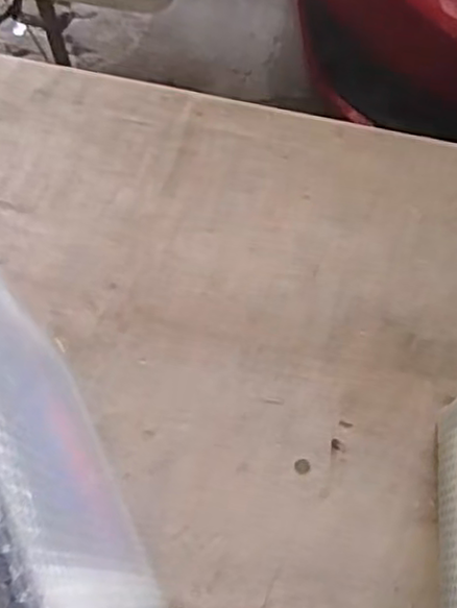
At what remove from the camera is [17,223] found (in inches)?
32.95

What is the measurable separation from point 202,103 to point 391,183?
26.6 centimetres

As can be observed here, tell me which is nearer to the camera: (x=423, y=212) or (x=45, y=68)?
(x=423, y=212)

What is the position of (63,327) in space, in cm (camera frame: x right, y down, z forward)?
(-18.0, 2.7, 77.7)

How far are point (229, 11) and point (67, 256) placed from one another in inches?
55.04

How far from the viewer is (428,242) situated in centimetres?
80.4

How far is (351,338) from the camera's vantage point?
754mm

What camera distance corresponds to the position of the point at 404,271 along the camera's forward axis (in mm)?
788

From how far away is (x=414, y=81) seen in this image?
143.1 cm

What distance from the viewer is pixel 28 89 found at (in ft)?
3.00

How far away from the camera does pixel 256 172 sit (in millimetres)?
852

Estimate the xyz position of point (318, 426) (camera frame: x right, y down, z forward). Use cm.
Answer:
(9.7, 12.9, 71.6)

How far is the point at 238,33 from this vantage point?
1934 mm

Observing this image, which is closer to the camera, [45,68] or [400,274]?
[400,274]

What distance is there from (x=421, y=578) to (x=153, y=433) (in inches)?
12.08

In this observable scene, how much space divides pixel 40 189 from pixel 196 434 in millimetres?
362

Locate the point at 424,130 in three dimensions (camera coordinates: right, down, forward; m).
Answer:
(0.435, -0.384, 1.473)

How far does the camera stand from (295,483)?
69.5 centimetres

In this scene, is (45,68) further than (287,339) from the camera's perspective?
Yes

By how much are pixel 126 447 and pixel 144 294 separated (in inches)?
6.90

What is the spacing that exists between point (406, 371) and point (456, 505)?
15.6 cm
